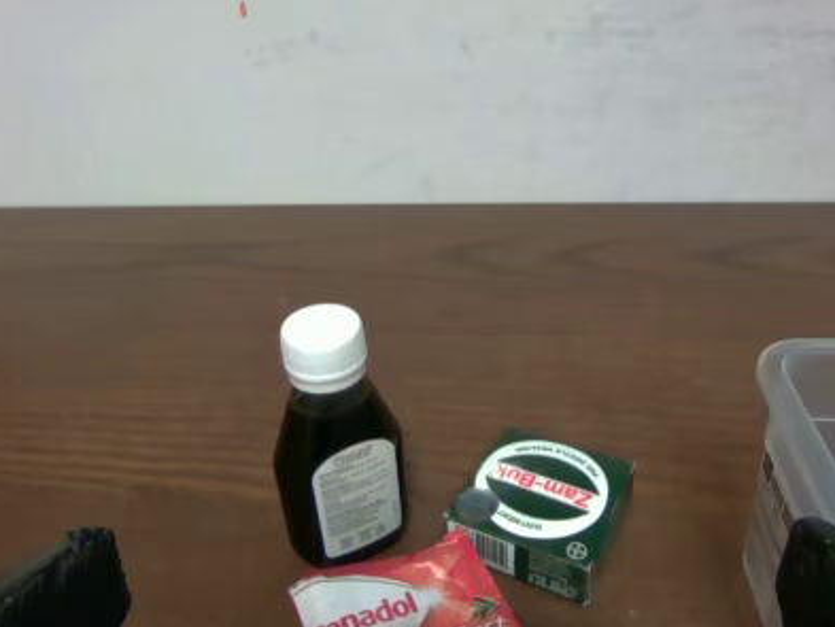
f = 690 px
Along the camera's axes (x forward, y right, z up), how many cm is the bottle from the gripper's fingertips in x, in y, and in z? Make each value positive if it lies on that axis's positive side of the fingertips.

(16.2, -3.5, -1.7)

